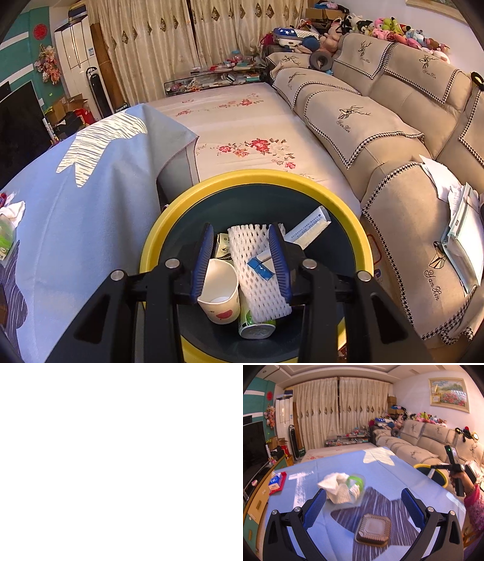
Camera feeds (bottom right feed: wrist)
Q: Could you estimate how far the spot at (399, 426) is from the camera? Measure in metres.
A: ~2.18 meters.
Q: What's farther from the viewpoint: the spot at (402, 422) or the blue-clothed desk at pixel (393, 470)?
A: The spot at (402, 422).
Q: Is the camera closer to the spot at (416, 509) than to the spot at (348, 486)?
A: Yes.
